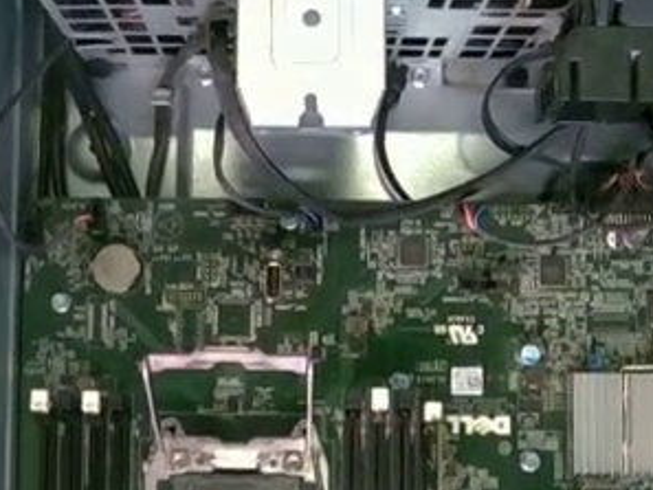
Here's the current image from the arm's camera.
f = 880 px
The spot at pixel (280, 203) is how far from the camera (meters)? 0.366 meters, roughly.
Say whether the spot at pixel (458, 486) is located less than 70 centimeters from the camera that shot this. Yes.
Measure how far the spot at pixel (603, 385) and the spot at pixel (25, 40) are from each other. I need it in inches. Just about 10.9 inches.
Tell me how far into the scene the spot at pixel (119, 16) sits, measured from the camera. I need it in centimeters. Its depth is about 33.7 centimeters.
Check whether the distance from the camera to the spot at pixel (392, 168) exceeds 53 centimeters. No.
